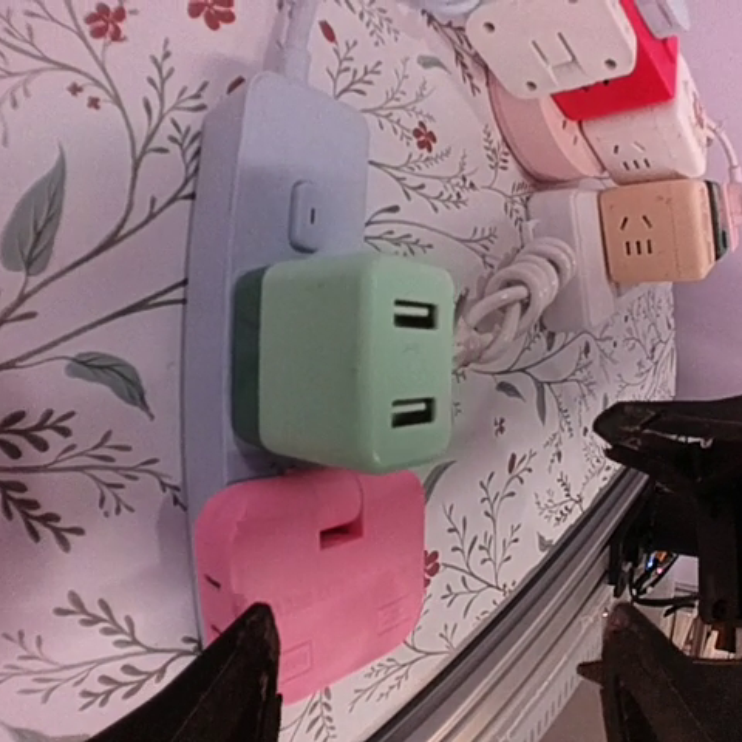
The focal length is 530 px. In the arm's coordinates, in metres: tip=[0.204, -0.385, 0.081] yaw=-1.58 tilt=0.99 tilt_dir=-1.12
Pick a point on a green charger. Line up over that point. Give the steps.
Green charger: at (340, 339)
Going straight down, the gripper lands at: (317, 584)
Error right in the image ≈ -0.010 m (as if seen from straight overhead; perspective puts the point's pixel right of the landing spot)
Error up in the image ≈ 0.057 m
Image right, in the arm's axes = (cos(yaw), sin(yaw)) = (cos(-1.58), sin(-1.58)) = (-0.009, -1.000)
Image up, in the arm's axes = (-sin(yaw), cos(yaw)) = (1.000, -0.009)
Move = error right × image right + error up × image up = -0.010 × (-0.009, -1.000) + 0.057 × (1.000, -0.009) = (0.057, 0.009) m
Target = tip + move = (0.204, -0.385) + (0.057, 0.009) = (0.261, -0.376) m
Length of the move = √(0.057² + 0.009²) = 0.058 m
Lined up before the move (within 0.02 m)? 0.058 ≥ 0.02, so no
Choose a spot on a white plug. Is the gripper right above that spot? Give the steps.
White plug: at (546, 47)
Going straight down, the gripper lands at: (317, 584)
Error right in the image ≈ 0.113 m
Error up in the image ≈ 0.180 m
Image right, in the arm's axes = (cos(yaw), sin(yaw)) = (cos(-1.58), sin(-1.58)) = (-0.009, -1.000)
Image up, in the arm's axes = (-sin(yaw), cos(yaw)) = (1.000, -0.009)
Move = error right × image right + error up × image up = 0.113 × (-0.009, -1.000) + 0.180 × (1.000, -0.009) = (0.179, -0.115) m
Target = tip + move = (0.204, -0.385) + (0.179, -0.115) = (0.383, -0.500) m
Length of the move = √(0.179² + (-0.115)²) = 0.213 m
Lined up (within 0.02 m)? 0.213 ≥ 0.02, so no
